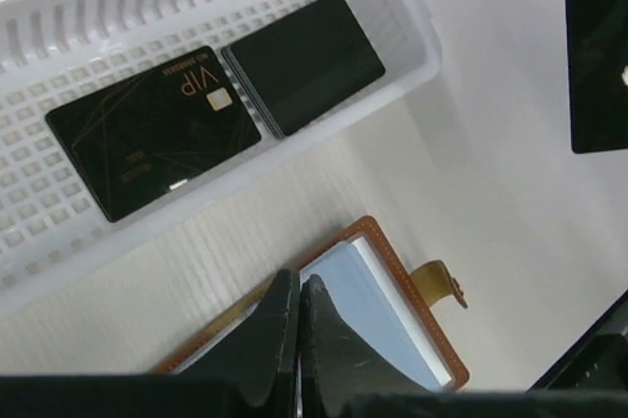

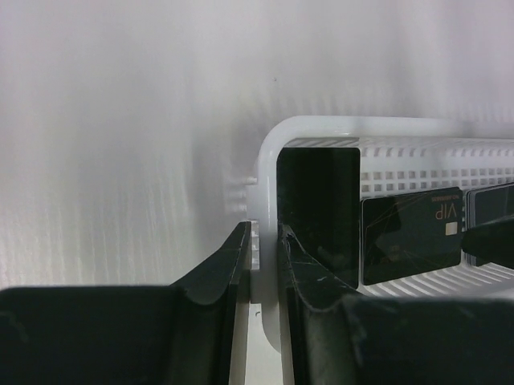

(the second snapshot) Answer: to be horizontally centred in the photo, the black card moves left.
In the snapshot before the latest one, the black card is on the left.
